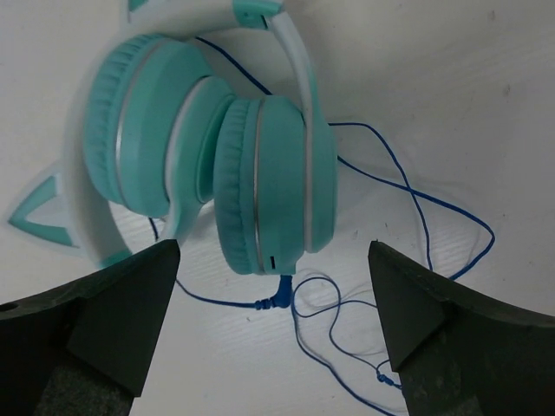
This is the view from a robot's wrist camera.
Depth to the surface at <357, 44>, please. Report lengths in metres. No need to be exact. 0.19
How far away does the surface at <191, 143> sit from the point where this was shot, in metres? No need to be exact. 0.14
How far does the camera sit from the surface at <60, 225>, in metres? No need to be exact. 0.18
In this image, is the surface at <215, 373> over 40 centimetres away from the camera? No
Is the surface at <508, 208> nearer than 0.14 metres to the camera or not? No
